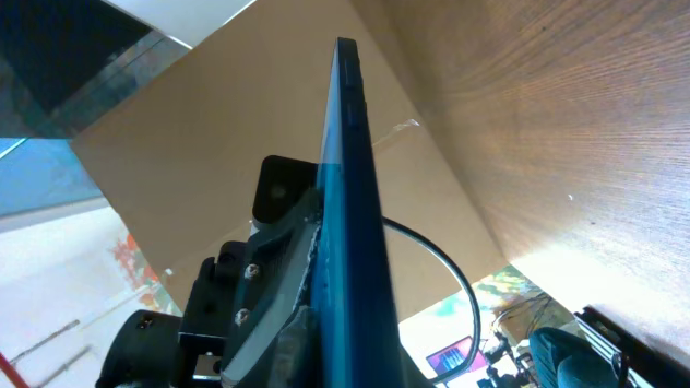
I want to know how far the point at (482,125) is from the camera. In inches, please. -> 17.8
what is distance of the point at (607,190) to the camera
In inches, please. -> 10.7
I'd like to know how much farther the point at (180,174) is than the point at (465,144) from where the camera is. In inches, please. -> 11.5
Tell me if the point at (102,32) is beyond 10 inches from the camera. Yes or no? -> yes
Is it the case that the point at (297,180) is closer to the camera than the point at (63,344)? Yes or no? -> yes
